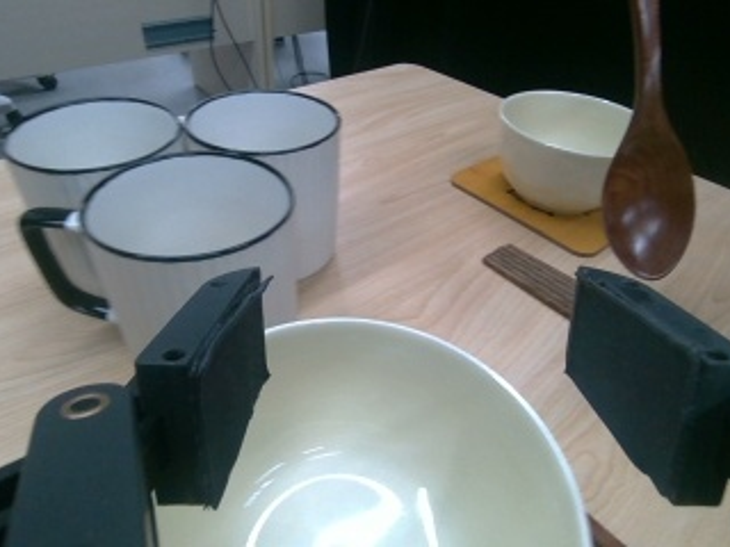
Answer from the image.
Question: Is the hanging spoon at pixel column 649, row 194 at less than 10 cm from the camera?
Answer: no

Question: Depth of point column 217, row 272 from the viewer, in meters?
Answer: 0.190 m, roughly.

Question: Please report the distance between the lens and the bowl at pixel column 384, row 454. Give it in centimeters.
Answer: Its depth is about 19.2 cm.

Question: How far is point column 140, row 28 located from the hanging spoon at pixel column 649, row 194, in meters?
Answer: Approximately 1.490 m.

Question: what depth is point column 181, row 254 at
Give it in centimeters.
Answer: It's roughly 25.8 cm from the lens.

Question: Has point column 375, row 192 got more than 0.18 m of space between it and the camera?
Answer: yes

